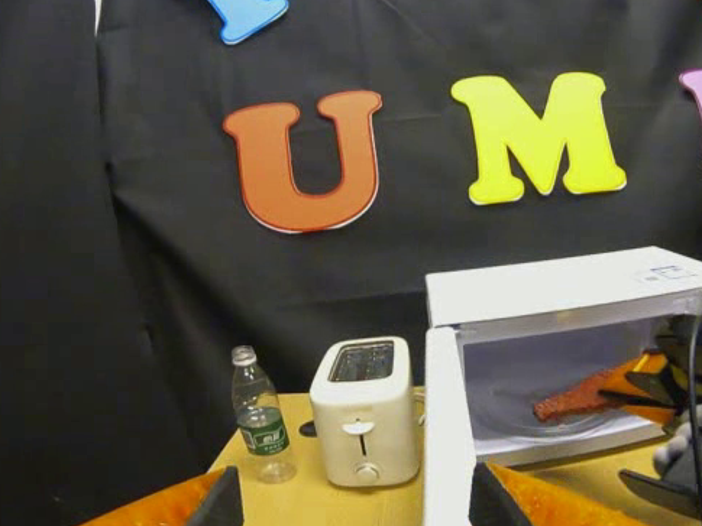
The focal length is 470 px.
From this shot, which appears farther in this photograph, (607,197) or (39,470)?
(607,197)

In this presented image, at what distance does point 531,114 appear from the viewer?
2.690 feet

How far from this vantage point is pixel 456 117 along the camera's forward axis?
83.0 centimetres

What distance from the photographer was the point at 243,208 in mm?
840

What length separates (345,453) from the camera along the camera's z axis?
1.618 ft

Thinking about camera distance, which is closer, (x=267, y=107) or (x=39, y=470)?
(x=39, y=470)

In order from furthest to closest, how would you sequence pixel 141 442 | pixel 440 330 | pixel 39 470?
pixel 141 442, pixel 39 470, pixel 440 330

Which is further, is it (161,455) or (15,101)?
(161,455)

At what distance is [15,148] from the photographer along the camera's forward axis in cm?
60.8

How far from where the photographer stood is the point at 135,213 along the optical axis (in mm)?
798

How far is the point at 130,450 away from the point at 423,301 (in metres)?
0.661

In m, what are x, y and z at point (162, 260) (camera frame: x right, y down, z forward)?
(-0.364, -0.006, 0.842)

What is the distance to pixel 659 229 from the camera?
80.2cm

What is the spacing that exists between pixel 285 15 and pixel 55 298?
745 mm

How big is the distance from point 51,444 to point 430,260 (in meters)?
0.798

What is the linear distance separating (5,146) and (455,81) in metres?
0.834

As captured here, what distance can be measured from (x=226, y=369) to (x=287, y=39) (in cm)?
75.9

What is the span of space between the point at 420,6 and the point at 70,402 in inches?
42.50

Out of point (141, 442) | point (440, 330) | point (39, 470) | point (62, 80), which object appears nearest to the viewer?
point (440, 330)

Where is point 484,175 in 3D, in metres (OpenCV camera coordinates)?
(0.253, -0.190, 0.840)

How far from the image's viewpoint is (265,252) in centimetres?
84.9

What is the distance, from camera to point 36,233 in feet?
2.125

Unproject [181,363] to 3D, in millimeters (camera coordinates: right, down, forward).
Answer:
(-345, 230, 873)
